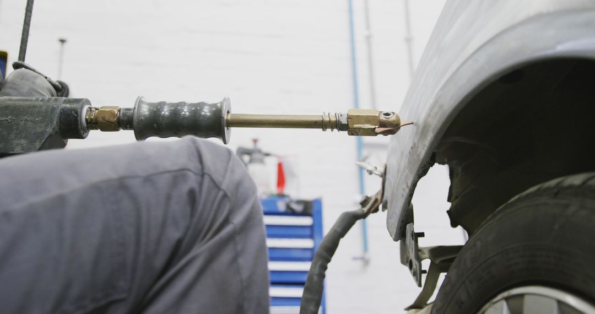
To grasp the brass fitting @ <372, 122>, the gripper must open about 3 centimeters.
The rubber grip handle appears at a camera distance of 78 centimeters.
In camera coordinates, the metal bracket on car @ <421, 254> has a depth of 80 centimeters.
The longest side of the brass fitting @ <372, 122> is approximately 7 centimeters.
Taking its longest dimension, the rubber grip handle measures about 11 centimeters.
